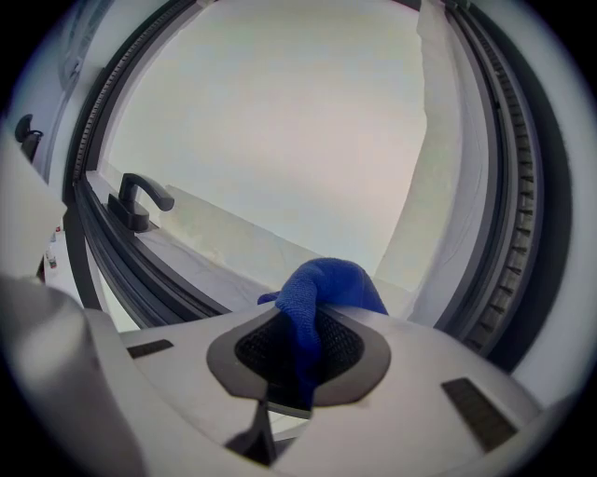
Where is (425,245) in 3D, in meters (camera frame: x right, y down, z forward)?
(0.121, 0.011, 0.110)

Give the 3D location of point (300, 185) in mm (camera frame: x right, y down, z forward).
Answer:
(0, -42, 117)

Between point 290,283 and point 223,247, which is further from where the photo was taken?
point 223,247

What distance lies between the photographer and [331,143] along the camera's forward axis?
109 millimetres

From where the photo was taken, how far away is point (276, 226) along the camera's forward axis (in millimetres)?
124

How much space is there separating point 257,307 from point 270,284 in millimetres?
46

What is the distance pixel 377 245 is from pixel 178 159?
0.778 feet

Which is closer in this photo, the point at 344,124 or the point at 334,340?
the point at 334,340

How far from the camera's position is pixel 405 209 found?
110mm

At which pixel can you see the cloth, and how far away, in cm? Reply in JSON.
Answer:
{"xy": [327, 284], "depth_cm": 9.4}

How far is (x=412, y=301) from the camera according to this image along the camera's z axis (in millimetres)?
110

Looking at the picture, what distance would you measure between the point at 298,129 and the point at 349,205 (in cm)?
8.2

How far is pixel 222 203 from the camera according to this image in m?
0.126

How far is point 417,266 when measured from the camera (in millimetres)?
113

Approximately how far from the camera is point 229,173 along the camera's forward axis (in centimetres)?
12.1

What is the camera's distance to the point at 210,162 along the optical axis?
0.399 feet

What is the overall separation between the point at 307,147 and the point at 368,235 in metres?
0.094
